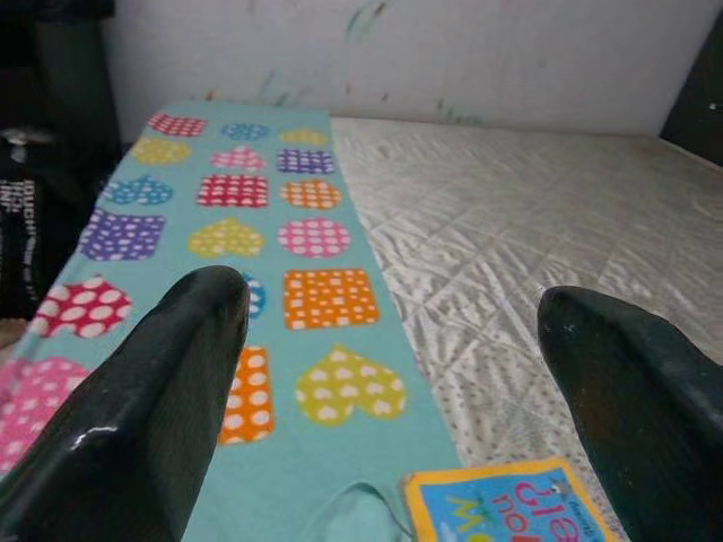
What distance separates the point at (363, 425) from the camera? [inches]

19.5 inches

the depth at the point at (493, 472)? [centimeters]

46.1 centimeters

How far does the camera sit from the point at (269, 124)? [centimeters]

123.4 centimeters

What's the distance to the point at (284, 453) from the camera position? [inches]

17.9 inches

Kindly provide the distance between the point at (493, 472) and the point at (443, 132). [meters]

1.144 meters

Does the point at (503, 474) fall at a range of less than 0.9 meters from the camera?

yes

